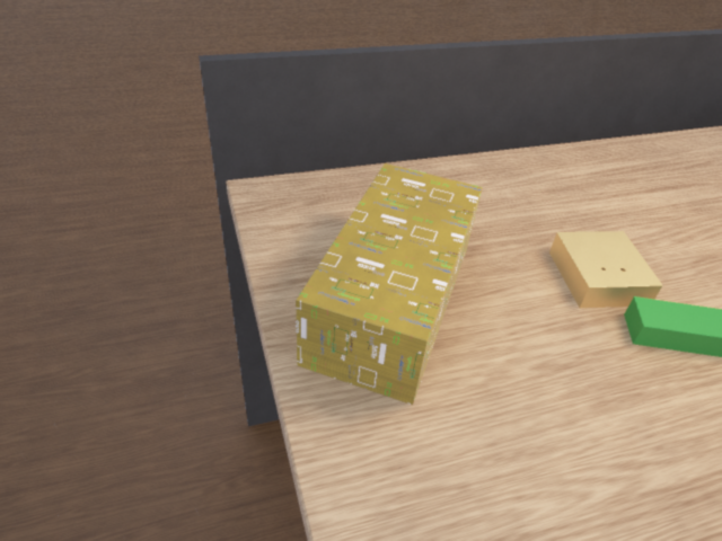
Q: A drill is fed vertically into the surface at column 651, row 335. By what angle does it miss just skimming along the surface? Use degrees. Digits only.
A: 0
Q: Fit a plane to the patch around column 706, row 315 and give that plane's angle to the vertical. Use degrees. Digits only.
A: 90
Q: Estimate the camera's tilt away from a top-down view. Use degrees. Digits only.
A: 48
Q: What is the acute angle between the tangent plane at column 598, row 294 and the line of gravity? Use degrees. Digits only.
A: 0
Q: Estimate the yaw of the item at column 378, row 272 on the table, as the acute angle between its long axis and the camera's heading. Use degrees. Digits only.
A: 16
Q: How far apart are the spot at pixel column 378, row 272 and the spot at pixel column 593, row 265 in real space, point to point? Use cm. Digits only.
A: 28.4
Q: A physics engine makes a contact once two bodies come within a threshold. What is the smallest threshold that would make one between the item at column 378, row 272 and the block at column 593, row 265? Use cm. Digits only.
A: 10.7
